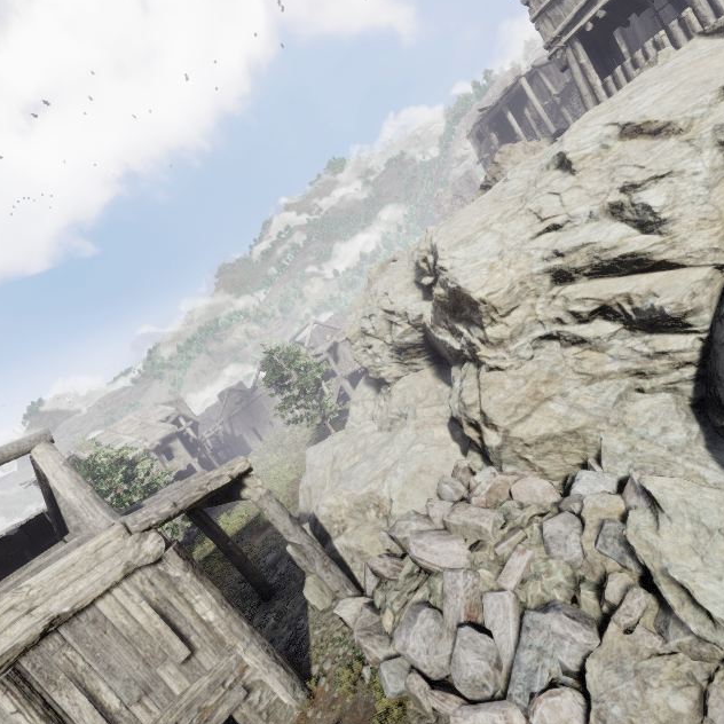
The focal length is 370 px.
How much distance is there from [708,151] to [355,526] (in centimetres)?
1029

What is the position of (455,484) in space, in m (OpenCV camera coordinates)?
(2.20, 2.87, 8.66)

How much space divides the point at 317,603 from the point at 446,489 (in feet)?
15.0

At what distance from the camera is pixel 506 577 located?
219 inches

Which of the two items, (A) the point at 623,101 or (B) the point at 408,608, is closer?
(B) the point at 408,608

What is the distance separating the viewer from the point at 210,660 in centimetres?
637

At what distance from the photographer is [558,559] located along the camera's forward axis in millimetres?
5538

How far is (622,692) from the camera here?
13.1 ft

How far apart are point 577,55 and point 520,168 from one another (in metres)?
7.10

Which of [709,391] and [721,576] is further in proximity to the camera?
[709,391]

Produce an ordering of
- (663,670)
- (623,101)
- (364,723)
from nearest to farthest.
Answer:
(663,670) < (364,723) < (623,101)

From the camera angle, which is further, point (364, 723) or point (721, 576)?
point (364, 723)

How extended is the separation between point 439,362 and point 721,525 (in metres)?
8.90

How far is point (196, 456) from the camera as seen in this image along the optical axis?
32857 mm

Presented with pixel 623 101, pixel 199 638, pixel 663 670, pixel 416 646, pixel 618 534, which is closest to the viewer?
pixel 663 670

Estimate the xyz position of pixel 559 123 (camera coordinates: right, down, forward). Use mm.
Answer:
(16190, -19572, 30017)

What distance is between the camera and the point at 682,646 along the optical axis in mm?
4068

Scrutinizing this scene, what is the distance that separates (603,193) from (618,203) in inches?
17.5

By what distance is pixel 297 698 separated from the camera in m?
6.90

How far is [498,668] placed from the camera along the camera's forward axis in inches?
192

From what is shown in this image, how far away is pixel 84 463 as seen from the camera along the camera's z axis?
1896cm

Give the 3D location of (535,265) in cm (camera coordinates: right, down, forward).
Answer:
(348, -194, 736)

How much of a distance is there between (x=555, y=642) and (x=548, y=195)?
302 inches
